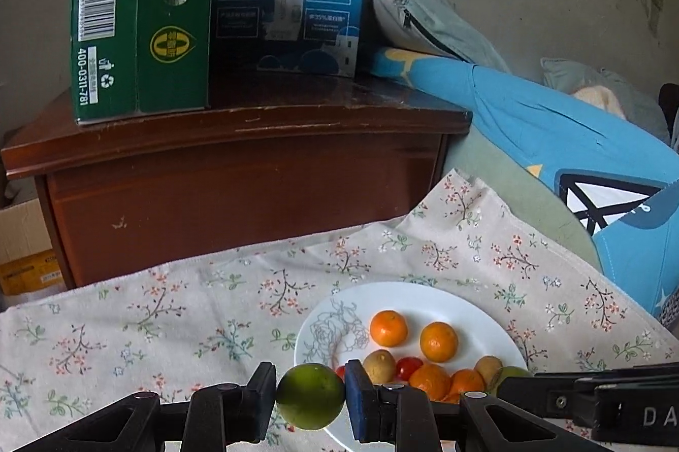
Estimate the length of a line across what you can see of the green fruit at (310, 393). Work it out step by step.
Actual size ≈ 2.7 cm
Opposite edges: (298, 427), (321, 365)
Apparent size = √((321 - 298)² + (427 - 365)²) = 66 px
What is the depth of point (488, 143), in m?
0.40
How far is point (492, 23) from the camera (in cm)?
74.0
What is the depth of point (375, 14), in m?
0.48
